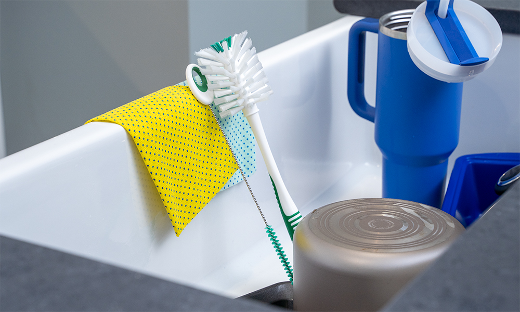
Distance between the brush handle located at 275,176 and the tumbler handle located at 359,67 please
27.4 cm
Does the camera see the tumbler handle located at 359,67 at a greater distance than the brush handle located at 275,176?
yes
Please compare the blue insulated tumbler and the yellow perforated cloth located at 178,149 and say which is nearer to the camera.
the yellow perforated cloth
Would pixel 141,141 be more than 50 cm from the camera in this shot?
yes
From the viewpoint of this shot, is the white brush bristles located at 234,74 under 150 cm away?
yes
